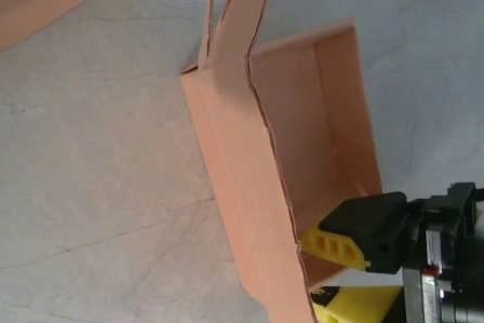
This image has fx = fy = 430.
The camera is 24.8 centimeters above the tabletop.
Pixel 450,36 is 0.0 centimeters above the tabletop.
